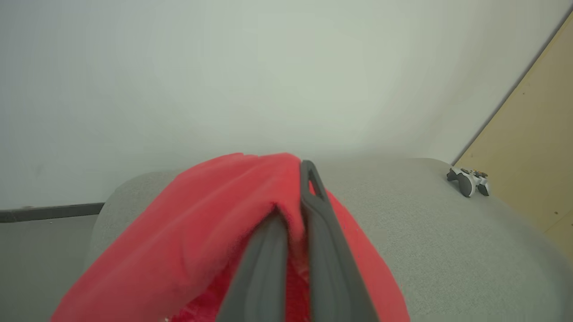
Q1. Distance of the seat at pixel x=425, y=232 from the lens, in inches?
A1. 17.8 inches

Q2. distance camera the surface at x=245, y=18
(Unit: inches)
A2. 20.3 inches

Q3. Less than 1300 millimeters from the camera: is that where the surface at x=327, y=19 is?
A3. yes

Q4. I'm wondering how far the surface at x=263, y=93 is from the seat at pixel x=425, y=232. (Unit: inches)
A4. 21.6 inches

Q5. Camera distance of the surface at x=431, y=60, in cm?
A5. 75.8 centimeters

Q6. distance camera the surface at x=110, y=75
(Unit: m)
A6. 0.501 meters

